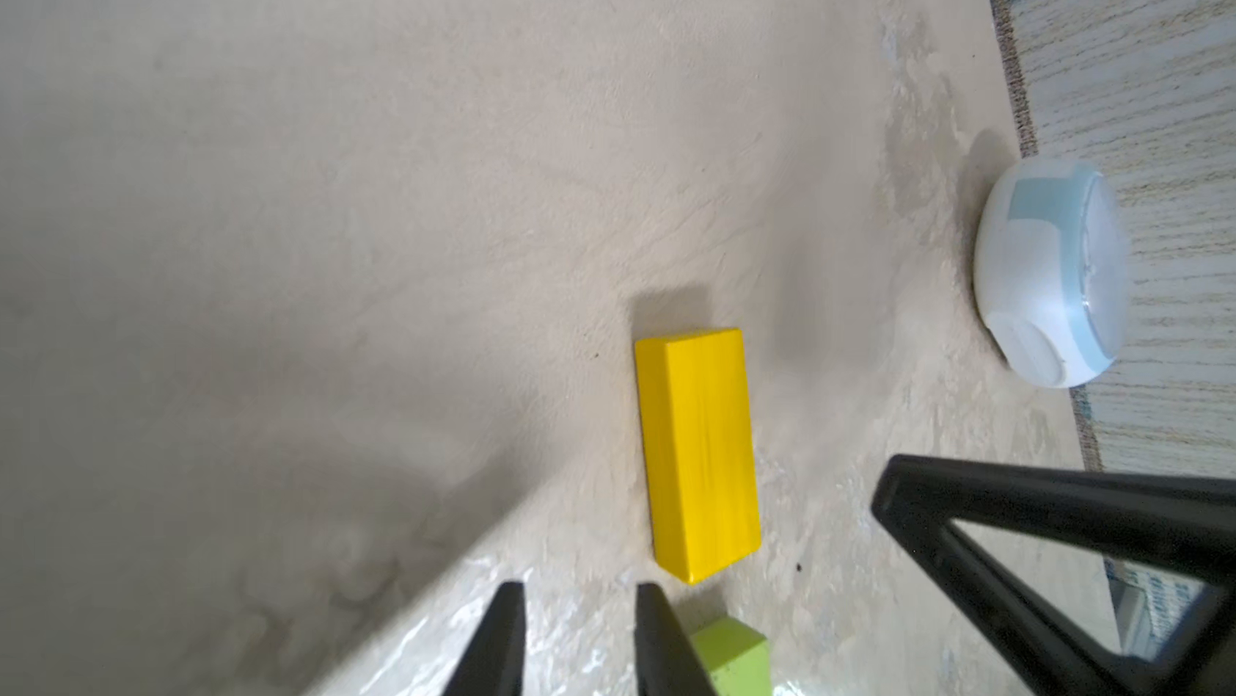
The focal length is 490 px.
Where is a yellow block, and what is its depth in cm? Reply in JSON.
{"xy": [695, 410], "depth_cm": 12.9}
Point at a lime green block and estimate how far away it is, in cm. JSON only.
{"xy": [734, 649], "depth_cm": 13.8}
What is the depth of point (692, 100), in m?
0.144
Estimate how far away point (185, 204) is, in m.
0.081
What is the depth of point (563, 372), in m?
0.118
